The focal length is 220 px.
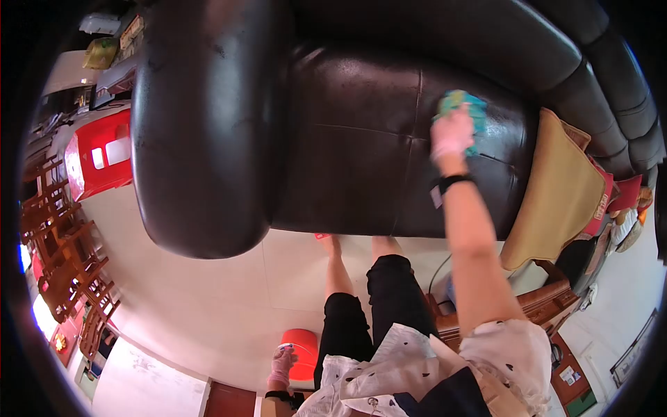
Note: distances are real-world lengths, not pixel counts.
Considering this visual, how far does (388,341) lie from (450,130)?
498 mm

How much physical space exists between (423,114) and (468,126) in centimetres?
11.5

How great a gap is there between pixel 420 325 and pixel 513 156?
570mm

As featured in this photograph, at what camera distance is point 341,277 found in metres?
0.811

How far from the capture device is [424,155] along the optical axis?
0.508 m

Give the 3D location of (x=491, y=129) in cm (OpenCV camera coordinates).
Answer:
(40.5, -22.8, 46.3)

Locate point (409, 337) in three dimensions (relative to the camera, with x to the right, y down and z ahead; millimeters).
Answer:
(146, 291, 419)

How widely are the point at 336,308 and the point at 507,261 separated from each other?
658 mm

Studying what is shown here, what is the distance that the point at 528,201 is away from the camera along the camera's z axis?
517mm

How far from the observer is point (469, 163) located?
1.617ft

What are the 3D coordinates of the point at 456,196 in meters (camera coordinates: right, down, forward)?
(0.208, -0.028, 0.369)

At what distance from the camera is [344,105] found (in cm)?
44.4

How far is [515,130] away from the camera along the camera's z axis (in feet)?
1.551

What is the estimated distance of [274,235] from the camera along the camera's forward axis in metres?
0.977

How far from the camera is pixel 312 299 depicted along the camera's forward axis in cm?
116.8

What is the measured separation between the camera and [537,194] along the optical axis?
49.2 centimetres
